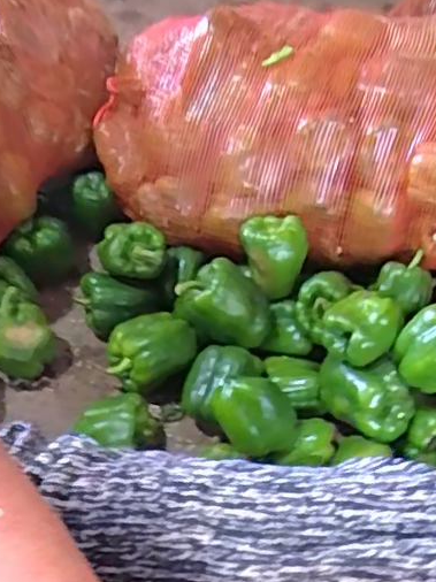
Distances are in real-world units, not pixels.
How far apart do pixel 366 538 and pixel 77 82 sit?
0.846 m

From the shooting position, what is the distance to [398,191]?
0.888m

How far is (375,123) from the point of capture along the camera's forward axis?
0.883 meters

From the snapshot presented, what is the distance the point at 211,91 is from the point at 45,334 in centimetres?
37.9

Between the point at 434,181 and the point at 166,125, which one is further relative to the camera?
the point at 166,125

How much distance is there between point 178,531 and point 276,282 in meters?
0.538

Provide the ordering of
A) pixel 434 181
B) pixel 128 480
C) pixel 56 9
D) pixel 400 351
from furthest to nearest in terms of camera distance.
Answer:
pixel 56 9, pixel 434 181, pixel 400 351, pixel 128 480

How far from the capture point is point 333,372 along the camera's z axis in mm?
802

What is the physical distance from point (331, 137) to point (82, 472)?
0.620 meters

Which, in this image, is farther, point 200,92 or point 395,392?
point 200,92

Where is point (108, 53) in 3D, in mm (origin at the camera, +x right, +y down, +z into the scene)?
(-169, -369, 1128)

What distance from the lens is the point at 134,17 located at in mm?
1570

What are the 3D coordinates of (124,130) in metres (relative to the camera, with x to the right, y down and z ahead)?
(-0.126, -0.218, 0.980)

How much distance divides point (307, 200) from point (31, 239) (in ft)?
1.216

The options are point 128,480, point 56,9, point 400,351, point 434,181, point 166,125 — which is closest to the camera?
point 128,480

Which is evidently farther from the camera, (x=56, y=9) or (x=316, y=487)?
(x=56, y=9)

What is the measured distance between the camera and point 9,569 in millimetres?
297

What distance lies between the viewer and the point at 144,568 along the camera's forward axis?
14.27 inches

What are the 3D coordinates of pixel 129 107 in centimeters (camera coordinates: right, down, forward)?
(-12.1, -25.2, 99.2)

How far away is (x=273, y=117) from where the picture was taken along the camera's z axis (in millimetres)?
932

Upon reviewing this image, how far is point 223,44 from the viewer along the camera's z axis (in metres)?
0.956

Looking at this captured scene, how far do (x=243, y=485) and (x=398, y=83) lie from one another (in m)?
0.658

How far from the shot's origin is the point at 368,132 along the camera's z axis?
87.9cm
